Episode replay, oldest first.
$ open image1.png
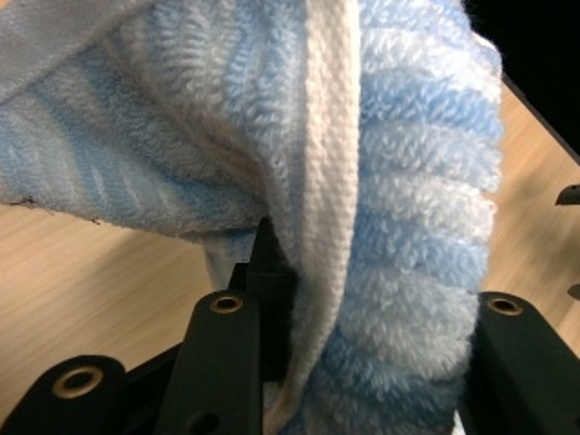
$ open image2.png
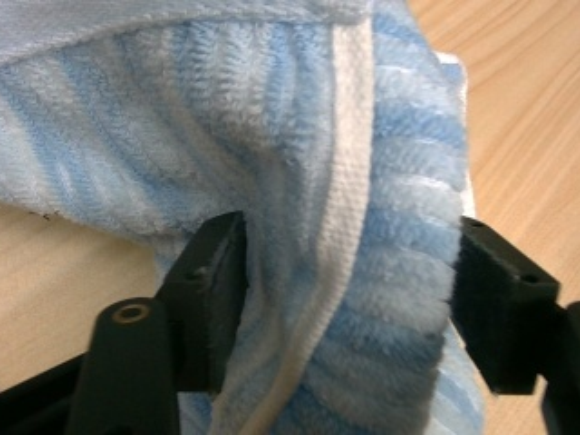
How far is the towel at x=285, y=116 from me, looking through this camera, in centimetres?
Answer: It's 7 centimeters away.
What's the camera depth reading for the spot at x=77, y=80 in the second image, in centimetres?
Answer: Somewhere near 9 centimeters.
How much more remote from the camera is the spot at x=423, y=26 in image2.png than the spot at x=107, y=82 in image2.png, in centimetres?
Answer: The spot at x=423, y=26 in image2.png is 11 centimeters farther back.
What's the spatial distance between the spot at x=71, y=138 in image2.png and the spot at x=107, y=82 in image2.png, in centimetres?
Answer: I'd say 2 centimeters.
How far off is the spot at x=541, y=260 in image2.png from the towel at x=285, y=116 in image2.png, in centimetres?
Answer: Roughly 16 centimeters in a straight line.
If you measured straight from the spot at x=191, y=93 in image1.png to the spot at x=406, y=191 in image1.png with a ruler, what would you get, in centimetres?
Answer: Close to 4 centimeters.
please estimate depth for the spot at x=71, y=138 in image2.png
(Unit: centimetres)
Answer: About 9 centimeters.
